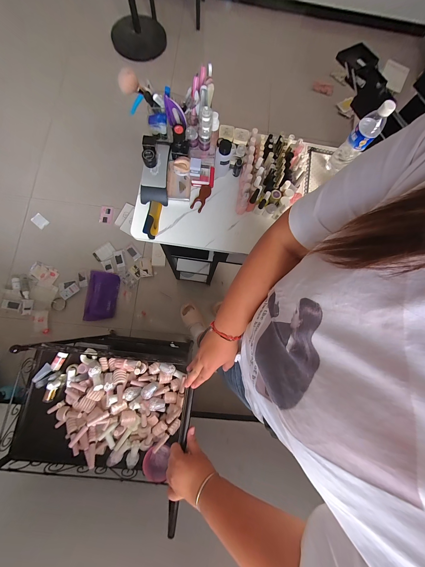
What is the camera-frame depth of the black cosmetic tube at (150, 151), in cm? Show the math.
Opposite edges: (149, 135), (149, 168)
True size parallel to the image plane ≈ 9.6 cm
Size in the image = 168 − 135 = 33 px
Focal length ≈ 210 px
Distance from the camera = focal length × true size ÷ size in the image = 210 × 9.6 ÷ 33 = 61.1 cm
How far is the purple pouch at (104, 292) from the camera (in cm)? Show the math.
Opposite edges: (106, 271), (98, 321)
True size parallel to the image plane ≈ 30.3 cm
Size in the image = √((106 − 98)² + (321 − 271)²) = 51 px
Distance from the camera = focal length × true size ÷ size in the image = 210 × 30.3 ÷ 51 = 124.8 cm
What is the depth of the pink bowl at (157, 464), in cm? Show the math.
Opposite edges: (162, 445), (156, 483)
True size parallel to the image plane ≈ 11.4 cm
Size in the image = √((162 − 156)² + (483 − 445)²) = 38 px
Distance from the camera = focal length × true size ÷ size in the image = 210 × 11.4 ÷ 38 = 63.0 cm
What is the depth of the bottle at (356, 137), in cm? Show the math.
Opposite edges: (327, 169), (395, 102)
True size parallel to the image plane ≈ 28.7 cm
Size in the image = √((395 − 327)² + (169 − 102)²) = 95 px
Distance from the camera = focal length × true size ÷ size in the image = 210 × 28.7 ÷ 95 = 63.4 cm
